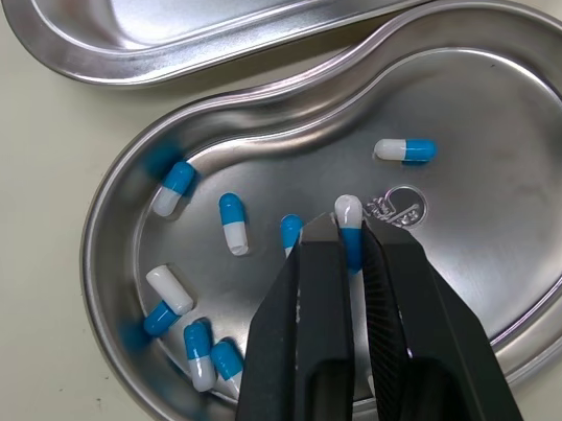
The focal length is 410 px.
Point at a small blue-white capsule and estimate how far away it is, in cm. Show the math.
Pixel: (176, 184)
Opposite edges: (157, 213), (188, 164)
Apparent size = √((188 − 157)² + (213 − 164)²) = 58 px
Real size ≈ 2.0 cm
Distance from the camera = focal length × real size ÷ apparent size = 410 × 2.0 ÷ 58 = 14.1 cm
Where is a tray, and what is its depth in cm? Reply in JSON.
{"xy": [111, 15], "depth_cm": 16.3}
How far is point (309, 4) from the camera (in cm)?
13.6
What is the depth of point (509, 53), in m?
0.148
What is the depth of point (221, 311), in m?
0.137
